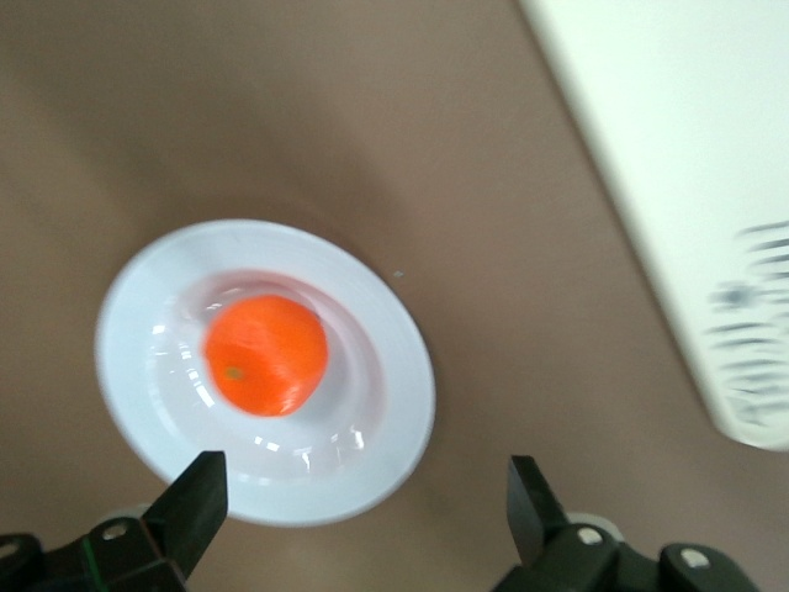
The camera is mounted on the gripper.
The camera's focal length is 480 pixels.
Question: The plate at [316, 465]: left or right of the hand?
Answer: left

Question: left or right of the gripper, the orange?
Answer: left

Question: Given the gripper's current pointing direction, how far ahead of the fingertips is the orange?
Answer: 9.7 centimeters

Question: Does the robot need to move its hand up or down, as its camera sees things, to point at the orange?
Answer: up

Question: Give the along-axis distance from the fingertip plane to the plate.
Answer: 16.0 centimeters

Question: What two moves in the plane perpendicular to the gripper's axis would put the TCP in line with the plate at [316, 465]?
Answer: 4.7 centimeters left; 6.6 centimeters down

